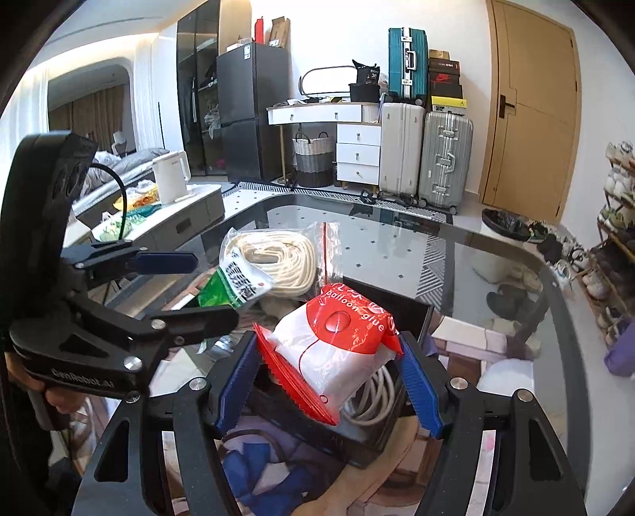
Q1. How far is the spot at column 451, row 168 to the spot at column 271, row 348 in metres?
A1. ~1.742 metres.

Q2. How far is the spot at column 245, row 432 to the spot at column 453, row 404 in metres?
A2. ~0.168 metres.

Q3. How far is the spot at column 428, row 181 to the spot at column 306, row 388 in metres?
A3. ~1.790 metres.

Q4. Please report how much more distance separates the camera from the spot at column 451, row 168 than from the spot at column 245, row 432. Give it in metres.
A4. ~1.250 metres.

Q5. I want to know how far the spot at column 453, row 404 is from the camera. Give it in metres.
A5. ~0.065 metres.

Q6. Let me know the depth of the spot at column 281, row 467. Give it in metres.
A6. ~0.139 metres.

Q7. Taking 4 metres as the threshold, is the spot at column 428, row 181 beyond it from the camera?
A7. No.

